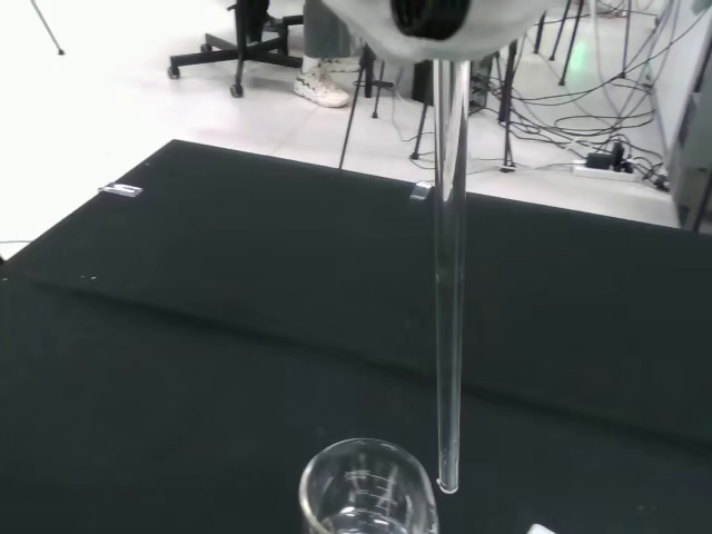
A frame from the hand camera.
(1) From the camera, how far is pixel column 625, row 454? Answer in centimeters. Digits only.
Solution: 49.7
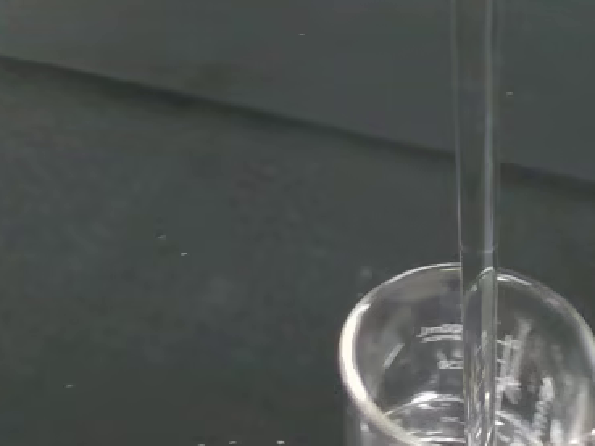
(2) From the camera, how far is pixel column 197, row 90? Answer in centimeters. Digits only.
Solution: 51.1
